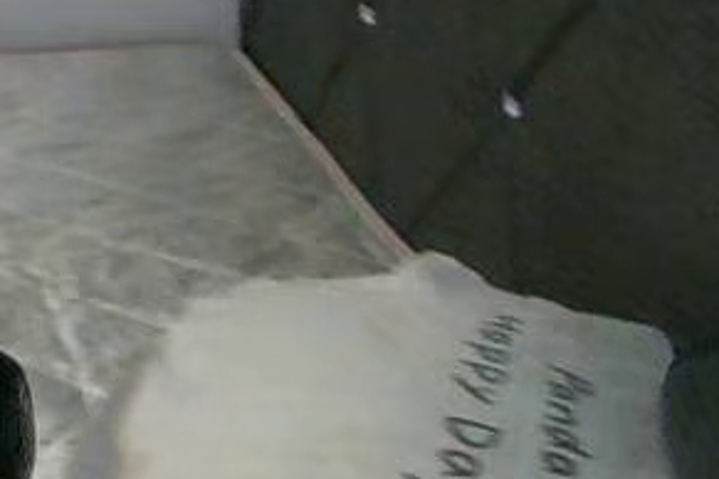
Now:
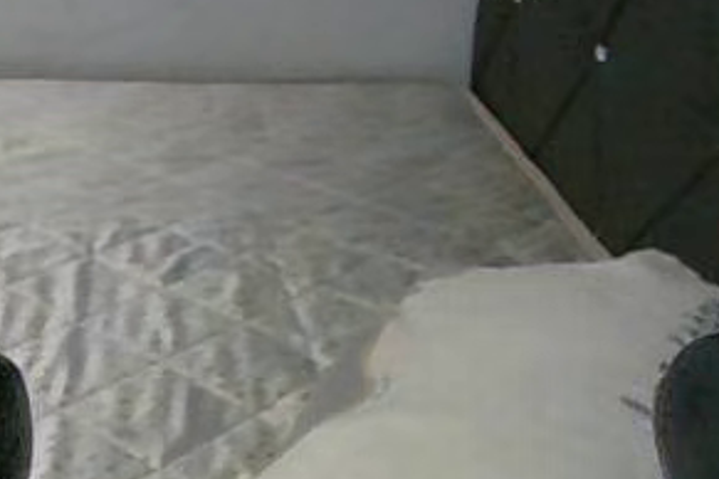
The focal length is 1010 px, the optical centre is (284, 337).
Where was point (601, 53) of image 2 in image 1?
[368, 14]
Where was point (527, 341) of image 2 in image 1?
[298, 402]
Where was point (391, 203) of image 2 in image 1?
[161, 189]
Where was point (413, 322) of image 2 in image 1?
[176, 369]
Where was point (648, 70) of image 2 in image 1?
[416, 36]
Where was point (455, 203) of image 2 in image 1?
[230, 183]
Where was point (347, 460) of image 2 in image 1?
out of view
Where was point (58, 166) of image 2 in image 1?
out of view
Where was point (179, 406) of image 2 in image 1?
out of view
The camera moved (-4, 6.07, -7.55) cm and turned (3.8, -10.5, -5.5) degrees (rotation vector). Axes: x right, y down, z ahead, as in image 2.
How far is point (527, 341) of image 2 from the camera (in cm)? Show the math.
Same point in image 1: (298, 402)
Lens distortion: small
With the camera's turn undone = (298, 402) rotated by (-3.8, 10.5, 5.5) degrees = (476, 482)
Disparity in y = 482 − 341 = 141 px
Pixels from centre = 482 − 337 = 145 px
Depth = (focal length × move down − pixels from centre × move ahead) / disparity = (1010 × 6.07 − 145 × (-7.55)) / 141 = (6130.7 − (-1094.75)) / 141 = 7225.45 / 141 = 51.2 cm
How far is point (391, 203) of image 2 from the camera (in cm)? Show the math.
Same point in image 1: (161, 189)
Lens distortion: small
With the camera's turn undone = (161, 189) rotated by (-3.8, 10.5, 5.5) degrees = (358, 255)
Disparity in y = 255 − 203 = 52 px
Pixels from centre = 255 − 337 = -82 px
Depth = (focal length × move down − pixels from centre × move ahead) / disparity = (1010 × 6.07 − (-82) × (-7.55)) / 52 = (6130.7 − 619.1) / 52 = 5511.6 / 52 = 106.0 cm
